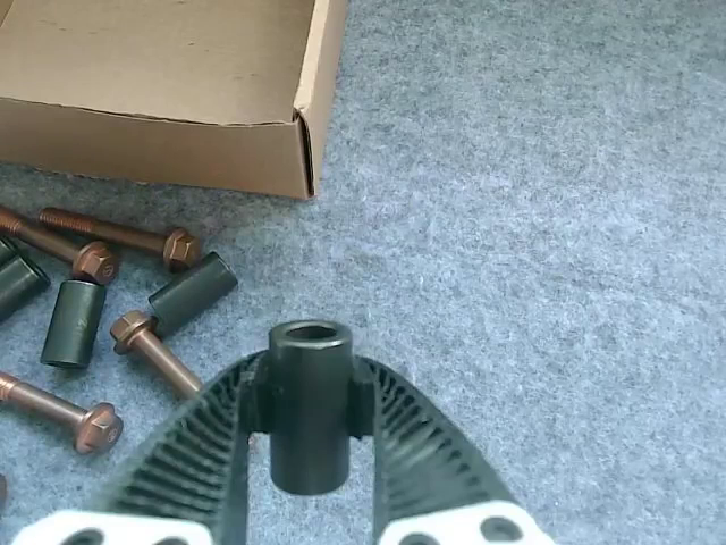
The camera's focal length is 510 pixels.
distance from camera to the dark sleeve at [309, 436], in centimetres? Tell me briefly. Approximately 10.9 centimeters.
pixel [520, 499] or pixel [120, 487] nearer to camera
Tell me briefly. Pixel [120, 487], by the look of it.
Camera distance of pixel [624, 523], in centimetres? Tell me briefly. Close to 20.3 centimeters.
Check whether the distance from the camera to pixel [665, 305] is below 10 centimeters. no
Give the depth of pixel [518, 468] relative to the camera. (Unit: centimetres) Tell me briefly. Roughly 20.9 centimeters.
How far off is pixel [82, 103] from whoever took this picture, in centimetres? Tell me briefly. Close to 26.5 centimeters.
